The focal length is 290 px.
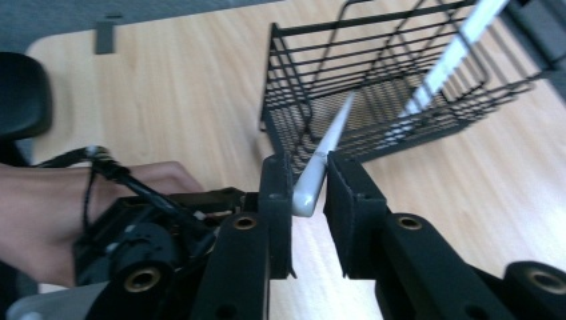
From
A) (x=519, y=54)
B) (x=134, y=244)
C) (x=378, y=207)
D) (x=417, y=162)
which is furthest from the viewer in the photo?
(x=519, y=54)

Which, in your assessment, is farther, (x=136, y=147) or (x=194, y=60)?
(x=194, y=60)

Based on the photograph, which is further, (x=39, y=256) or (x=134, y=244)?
(x=39, y=256)

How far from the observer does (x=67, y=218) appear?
0.538 ft

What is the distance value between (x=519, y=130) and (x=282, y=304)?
34.0cm

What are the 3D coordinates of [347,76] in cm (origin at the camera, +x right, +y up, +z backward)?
(7.6, 9.7, -33.9)

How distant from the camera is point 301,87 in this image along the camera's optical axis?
0.153 metres

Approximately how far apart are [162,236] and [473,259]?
0.941ft

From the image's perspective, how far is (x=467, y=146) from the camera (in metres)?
0.328

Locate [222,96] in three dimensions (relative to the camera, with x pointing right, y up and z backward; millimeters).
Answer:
(-65, 69, -316)

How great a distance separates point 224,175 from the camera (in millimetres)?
284

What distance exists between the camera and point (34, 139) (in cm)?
27.5

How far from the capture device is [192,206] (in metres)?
0.186

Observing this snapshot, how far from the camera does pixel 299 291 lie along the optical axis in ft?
0.829

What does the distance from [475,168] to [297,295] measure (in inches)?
9.33

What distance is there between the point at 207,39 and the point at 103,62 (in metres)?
0.117

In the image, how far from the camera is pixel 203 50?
338 millimetres

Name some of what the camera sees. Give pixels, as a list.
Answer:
- slim white plastic utensil handle [323, 160]
